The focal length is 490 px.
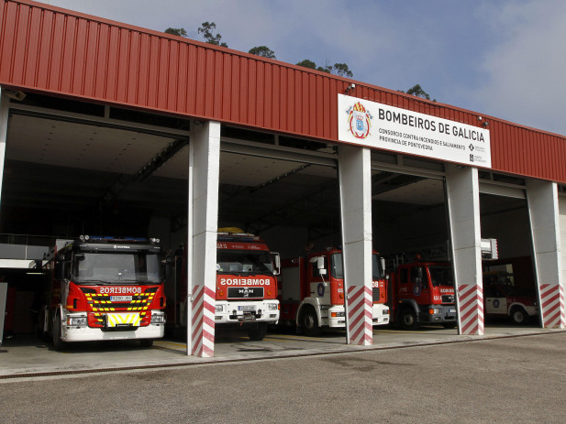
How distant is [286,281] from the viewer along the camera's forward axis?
50.6 feet

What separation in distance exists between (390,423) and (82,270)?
25.2 feet

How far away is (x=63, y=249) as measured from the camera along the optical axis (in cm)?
1148

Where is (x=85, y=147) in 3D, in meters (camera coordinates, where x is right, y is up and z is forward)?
(-4.94, 1.61, 12.48)

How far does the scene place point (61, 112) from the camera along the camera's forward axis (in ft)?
32.0

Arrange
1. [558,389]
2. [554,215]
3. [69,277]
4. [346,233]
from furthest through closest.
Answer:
[554,215], [346,233], [69,277], [558,389]

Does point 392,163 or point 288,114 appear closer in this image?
point 288,114

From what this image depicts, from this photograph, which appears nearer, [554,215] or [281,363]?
[281,363]

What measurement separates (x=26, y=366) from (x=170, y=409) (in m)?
4.17

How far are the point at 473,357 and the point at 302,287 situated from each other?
6185 millimetres

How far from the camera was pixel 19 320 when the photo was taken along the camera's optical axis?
55.9ft

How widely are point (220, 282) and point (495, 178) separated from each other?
10167 millimetres

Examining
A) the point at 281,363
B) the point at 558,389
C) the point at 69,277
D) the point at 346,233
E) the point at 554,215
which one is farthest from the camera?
the point at 554,215

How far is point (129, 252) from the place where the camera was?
1093cm

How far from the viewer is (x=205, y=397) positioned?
19.3 feet

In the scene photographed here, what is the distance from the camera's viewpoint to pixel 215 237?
982cm

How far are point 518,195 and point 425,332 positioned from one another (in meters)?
5.81

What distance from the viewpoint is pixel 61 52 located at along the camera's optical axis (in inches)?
356

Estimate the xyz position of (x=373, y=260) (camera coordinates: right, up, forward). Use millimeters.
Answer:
(2674, -1430, 14520)

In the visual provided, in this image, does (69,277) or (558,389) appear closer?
(558,389)

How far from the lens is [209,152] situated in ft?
32.8

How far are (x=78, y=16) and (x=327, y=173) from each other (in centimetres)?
833

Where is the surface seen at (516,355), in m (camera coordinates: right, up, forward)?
(4.49, -2.76, 9.42)
